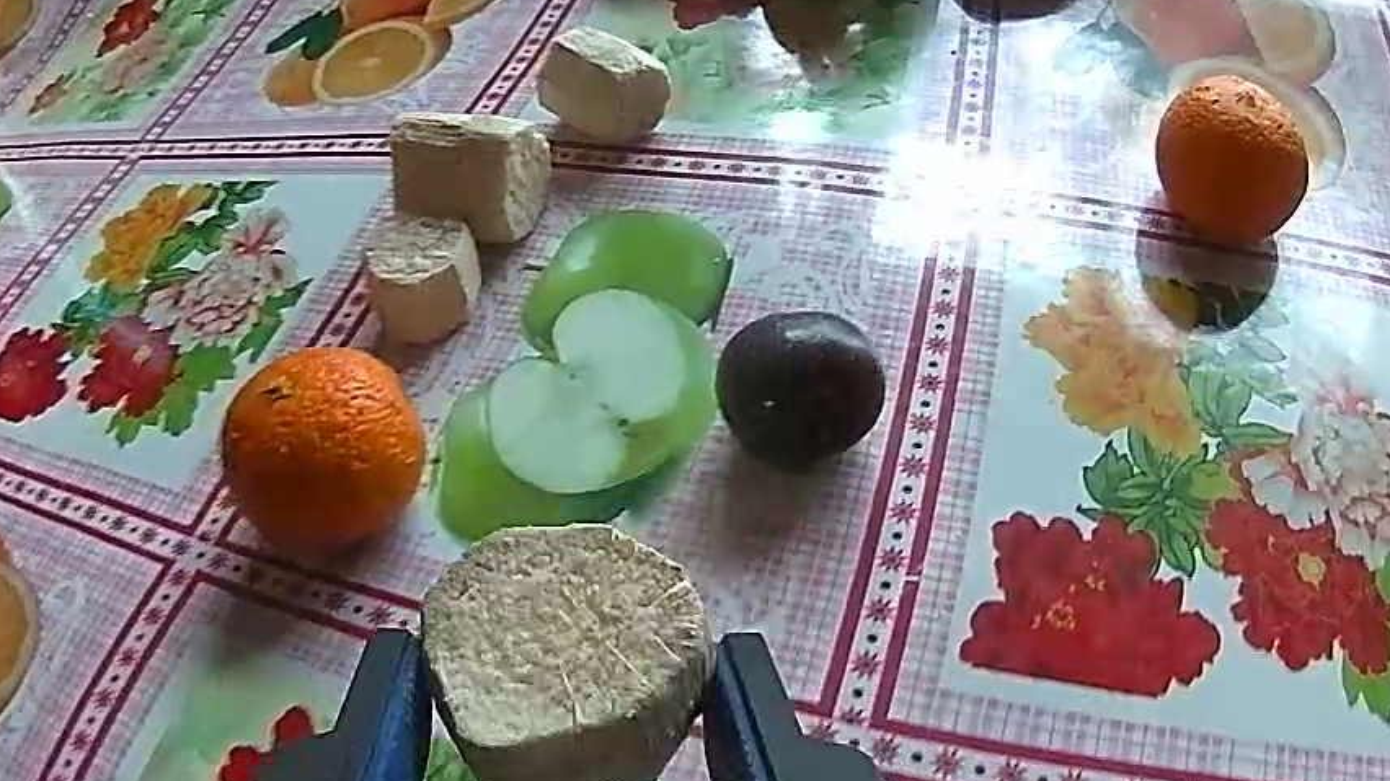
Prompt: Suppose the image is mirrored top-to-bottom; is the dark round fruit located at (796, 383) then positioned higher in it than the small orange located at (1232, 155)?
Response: yes

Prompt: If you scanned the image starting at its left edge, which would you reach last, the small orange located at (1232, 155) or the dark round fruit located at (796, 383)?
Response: the small orange

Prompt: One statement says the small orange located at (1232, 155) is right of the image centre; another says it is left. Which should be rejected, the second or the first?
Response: the second

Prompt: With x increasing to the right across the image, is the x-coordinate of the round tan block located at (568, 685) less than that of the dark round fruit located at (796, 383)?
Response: yes

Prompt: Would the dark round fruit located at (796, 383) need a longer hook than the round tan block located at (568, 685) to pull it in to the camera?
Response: yes

